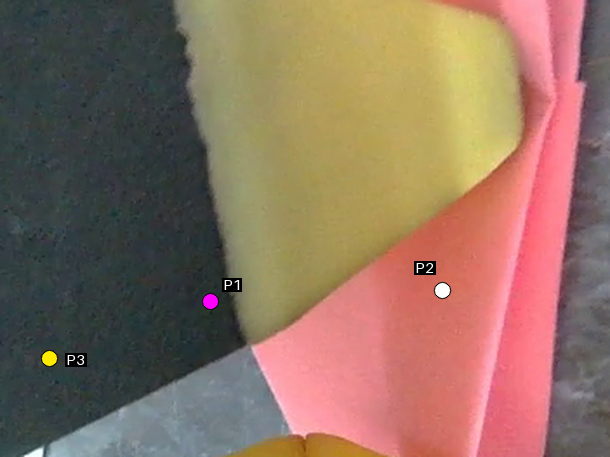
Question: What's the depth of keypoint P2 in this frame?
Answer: 9 centimeters

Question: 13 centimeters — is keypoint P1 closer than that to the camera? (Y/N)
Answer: Y

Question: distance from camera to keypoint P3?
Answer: 6 centimeters

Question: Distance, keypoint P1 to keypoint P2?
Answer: 4 centimeters

